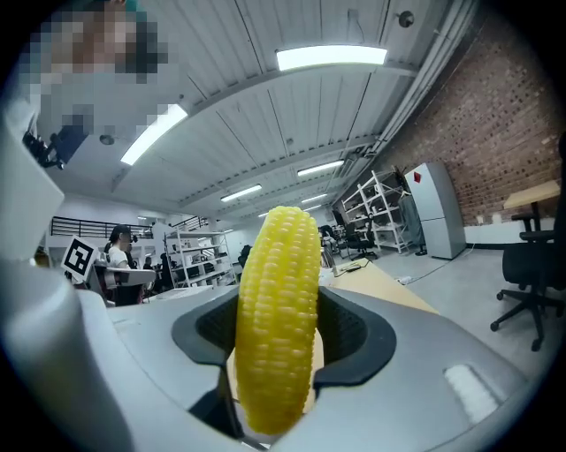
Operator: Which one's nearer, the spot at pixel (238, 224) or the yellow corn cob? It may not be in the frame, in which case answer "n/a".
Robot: yellow corn cob
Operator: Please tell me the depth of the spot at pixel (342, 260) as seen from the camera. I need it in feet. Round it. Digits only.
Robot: 11
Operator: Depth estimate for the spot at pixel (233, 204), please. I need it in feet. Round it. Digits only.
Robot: 16
